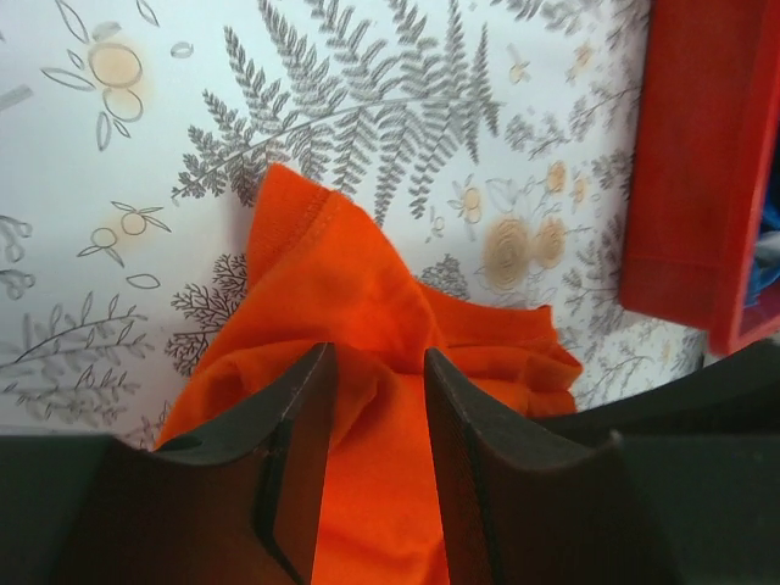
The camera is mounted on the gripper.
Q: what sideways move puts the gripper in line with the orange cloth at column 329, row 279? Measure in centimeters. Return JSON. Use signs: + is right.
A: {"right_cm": -1.5}
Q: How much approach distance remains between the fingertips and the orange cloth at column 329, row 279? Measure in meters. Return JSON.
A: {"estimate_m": 0.022}
